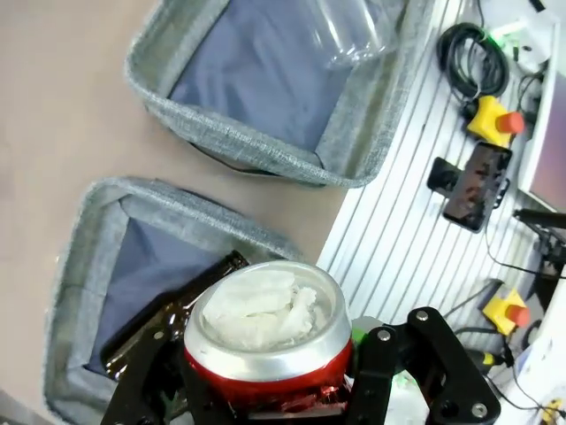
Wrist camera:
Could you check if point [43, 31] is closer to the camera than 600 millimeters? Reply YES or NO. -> YES.
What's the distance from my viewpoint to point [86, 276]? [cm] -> 30 centimeters, roughly.
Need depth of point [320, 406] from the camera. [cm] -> Somewhere near 8 centimeters.
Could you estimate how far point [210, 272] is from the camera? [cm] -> Somewhere near 31 centimeters.
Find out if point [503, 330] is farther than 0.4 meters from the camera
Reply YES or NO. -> YES.
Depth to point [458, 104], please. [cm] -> I'd say 50 centimeters.
